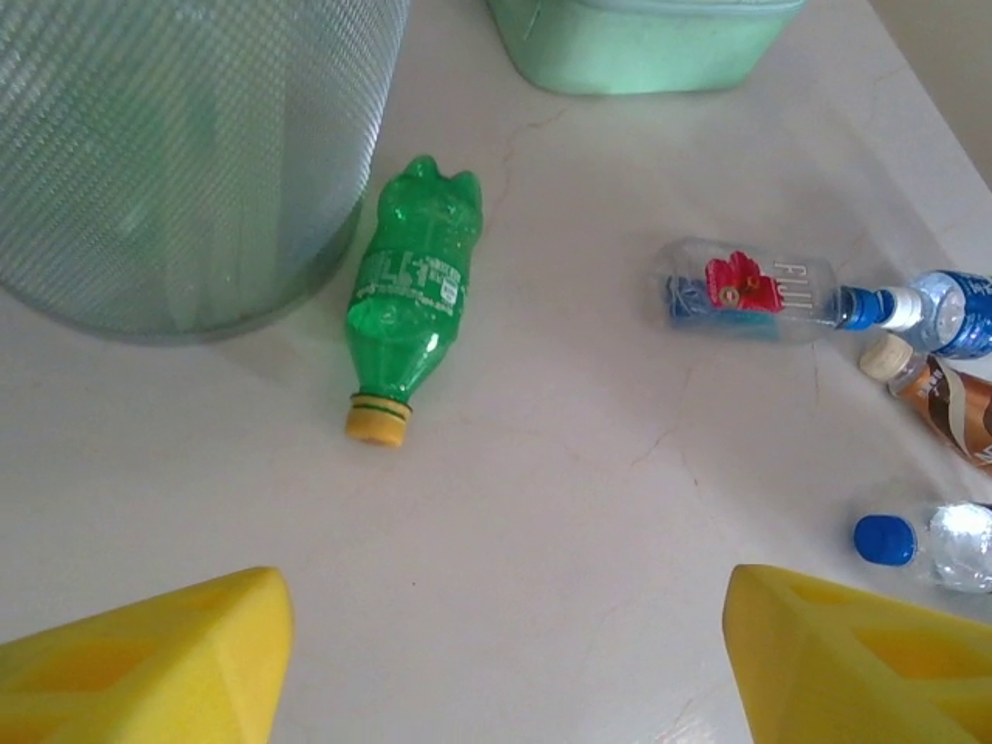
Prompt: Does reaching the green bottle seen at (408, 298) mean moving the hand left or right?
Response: Left

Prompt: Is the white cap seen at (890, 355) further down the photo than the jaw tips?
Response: No

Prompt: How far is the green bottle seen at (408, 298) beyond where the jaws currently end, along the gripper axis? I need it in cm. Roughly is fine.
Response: Roughly 22 centimetres

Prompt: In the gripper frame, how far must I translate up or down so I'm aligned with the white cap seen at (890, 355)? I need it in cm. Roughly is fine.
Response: 10 centimetres down

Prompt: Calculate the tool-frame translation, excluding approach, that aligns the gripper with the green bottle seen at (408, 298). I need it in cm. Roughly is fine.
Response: 5 centimetres to the left, 3 centimetres down

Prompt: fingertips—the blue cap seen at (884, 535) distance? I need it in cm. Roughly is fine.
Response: Roughly 37 centimetres

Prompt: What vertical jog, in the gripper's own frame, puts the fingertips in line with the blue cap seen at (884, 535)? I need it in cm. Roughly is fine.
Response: 18 centimetres down

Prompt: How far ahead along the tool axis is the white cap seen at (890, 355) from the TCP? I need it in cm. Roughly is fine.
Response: Roughly 32 centimetres

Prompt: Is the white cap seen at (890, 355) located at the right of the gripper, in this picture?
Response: Yes

